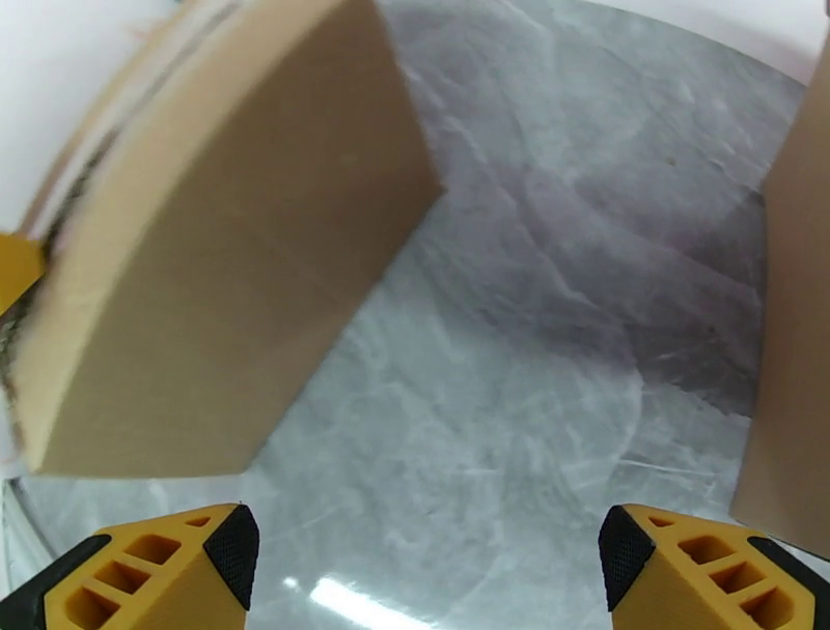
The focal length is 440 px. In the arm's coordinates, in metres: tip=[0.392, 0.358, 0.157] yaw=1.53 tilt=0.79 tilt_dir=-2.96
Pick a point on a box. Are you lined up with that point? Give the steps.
Box: at (227, 259)
Spot straight below the gripper: (487, 479)
Offset right in the image ≈ -0.083 m
Offset up in the image ≈ 0.085 m
Image right, in the arm's axes = (cos(yaw), sin(yaw)) = (cos(1.53), sin(1.53)) = (0.041, 0.999)
Image up, in the arm's axes = (-sin(yaw), cos(yaw)) = (-0.999, 0.041)
Move = offset right * image right + offset up * image up = -0.083 * (0.041, 0.999) + 0.085 * (-0.999, 0.041) = (-0.088, -0.079) m
New position = tip + move = (0.392, 0.358) + (-0.088, -0.079) = (0.304, 0.279) m
Length of the move = sqrt((-0.088)^2 + (-0.079)^2) = 0.118 m
Lined up (within 0.02 m)? 0.118 >= 0.02, so no
